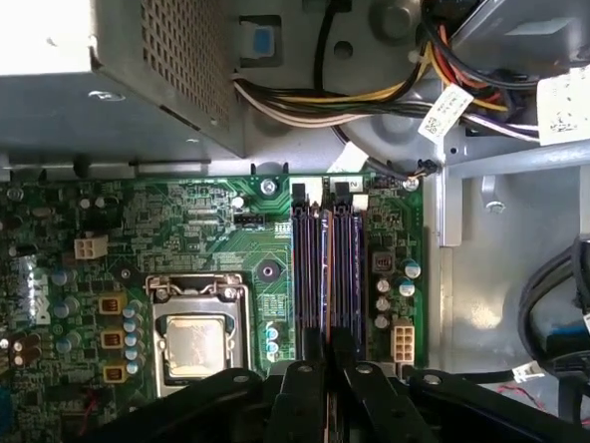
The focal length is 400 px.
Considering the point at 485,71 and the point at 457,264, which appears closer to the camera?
the point at 485,71

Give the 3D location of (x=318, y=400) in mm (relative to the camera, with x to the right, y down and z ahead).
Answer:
(6, 43, 94)

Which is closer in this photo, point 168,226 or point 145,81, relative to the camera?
point 145,81

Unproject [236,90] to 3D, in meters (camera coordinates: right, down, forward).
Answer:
(-0.028, -0.063, 0.190)

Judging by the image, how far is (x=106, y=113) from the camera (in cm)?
8.8

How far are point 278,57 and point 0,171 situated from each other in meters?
0.159

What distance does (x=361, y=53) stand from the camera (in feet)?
0.676

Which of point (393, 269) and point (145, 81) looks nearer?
point (145, 81)

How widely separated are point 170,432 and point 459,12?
159 millimetres

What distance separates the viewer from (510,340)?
0.222 metres

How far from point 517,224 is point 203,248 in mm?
172

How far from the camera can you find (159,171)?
206mm

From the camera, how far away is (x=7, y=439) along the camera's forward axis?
21.5cm

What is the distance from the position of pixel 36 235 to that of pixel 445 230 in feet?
0.710

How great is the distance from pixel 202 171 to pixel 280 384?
5.02 inches

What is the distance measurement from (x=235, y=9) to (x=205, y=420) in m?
0.194

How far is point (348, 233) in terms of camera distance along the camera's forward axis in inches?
7.07

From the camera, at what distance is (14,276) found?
20.8cm

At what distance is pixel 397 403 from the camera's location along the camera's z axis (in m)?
0.093

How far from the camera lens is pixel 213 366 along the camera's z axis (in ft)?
0.674

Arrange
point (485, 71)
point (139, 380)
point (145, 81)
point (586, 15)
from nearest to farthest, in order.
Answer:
point (145, 81)
point (586, 15)
point (485, 71)
point (139, 380)

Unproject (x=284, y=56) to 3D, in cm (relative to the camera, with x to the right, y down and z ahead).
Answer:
(-0.5, -8.7, 20.6)

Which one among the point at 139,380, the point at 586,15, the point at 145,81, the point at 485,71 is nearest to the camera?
the point at 145,81
